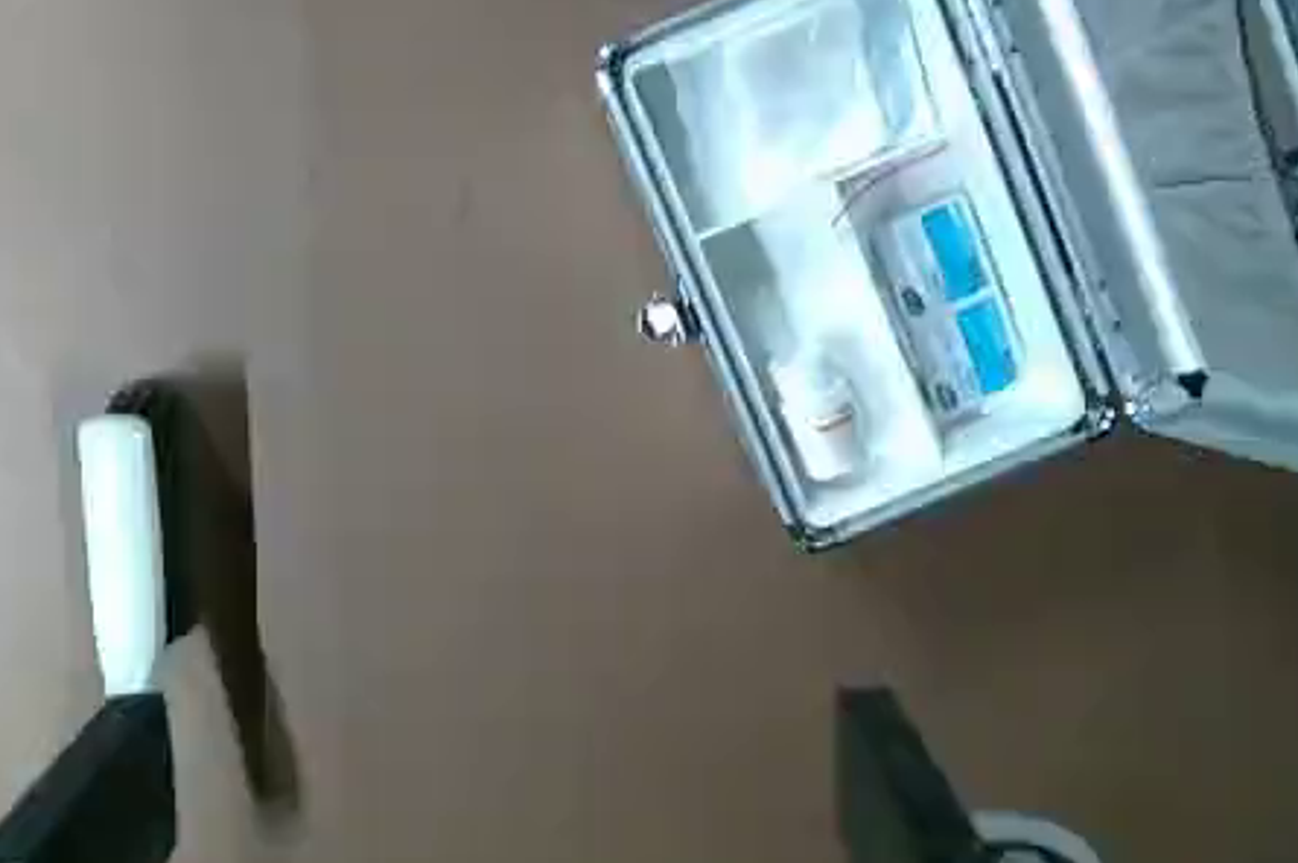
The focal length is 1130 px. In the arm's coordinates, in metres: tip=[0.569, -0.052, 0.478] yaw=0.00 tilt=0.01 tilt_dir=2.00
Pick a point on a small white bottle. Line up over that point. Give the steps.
Small white bottle: at (812, 412)
Spot straight below the gripper: (568, 313)
Offset right in the image: about 0.115 m
Offset up in the image: about -0.036 m
Image right, in the arm's axes = (cos(yaw), sin(yaw)) = (cos(0.00), sin(0.00)) = (1.000, 0.000)
Image up, in the arm's axes = (-sin(yaw), cos(yaw)) = (0.000, 1.000)
Move = offset right * image right + offset up * image up = 0.115 * (1.000, 0.000) + (-0.036) * (0.000, 1.000) = (0.115, -0.036) m
New position = tip + move = (0.569, -0.052) + (0.115, -0.036) = (0.684, -0.088) m
Length of the move = sqrt(0.115^2 + (-0.036)^2) = 0.121 m
Lined up already (within 0.02 m)? 0.121 >= 0.02, so no
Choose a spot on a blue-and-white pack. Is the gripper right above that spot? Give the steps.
Blue-and-white pack: at (949, 307)
Spot straight below the gripper: (568, 313)
Offset right in the image: about 0.182 m
Offset up in the image: about 0.011 m
Image right, in the arm's axes = (cos(yaw), sin(yaw)) = (cos(0.00), sin(0.00)) = (1.000, 0.000)
Image up, in the arm's axes = (-sin(yaw), cos(yaw)) = (0.000, 1.000)
Move = offset right * image right + offset up * image up = 0.182 * (1.000, 0.000) + 0.011 * (0.000, 1.000) = (0.182, 0.011) m
New position = tip + move = (0.569, -0.052) + (0.182, 0.011) = (0.751, -0.041) m
Length of the move = sqrt(0.182^2 + 0.011^2) = 0.182 m
Lined up (within 0.02 m)? 0.182 >= 0.02, so no
